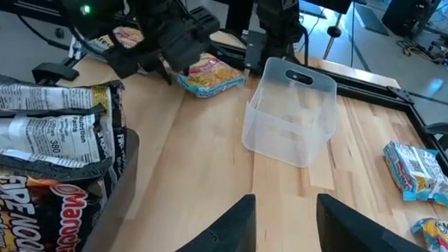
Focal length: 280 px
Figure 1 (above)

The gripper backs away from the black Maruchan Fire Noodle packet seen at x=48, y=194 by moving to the right.
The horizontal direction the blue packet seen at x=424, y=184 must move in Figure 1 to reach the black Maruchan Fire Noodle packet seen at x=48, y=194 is left.
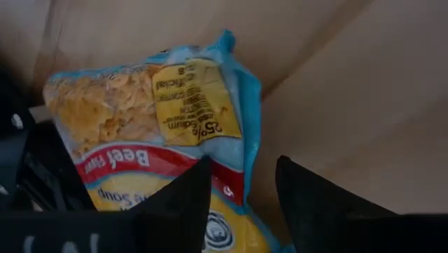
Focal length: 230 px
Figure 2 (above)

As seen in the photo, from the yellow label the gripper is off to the right.
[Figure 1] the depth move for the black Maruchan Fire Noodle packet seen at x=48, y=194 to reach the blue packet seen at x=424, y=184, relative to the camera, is farther
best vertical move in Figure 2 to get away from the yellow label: down
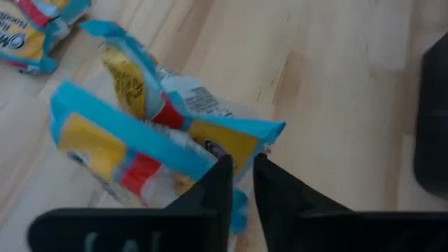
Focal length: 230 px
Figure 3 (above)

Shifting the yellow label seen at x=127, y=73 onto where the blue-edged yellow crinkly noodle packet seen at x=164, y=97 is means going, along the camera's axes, 0.7 in to the right, 0.4 in down and 0.1 in forward.
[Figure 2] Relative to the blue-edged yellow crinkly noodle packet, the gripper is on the right.
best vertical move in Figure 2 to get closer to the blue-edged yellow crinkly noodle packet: up
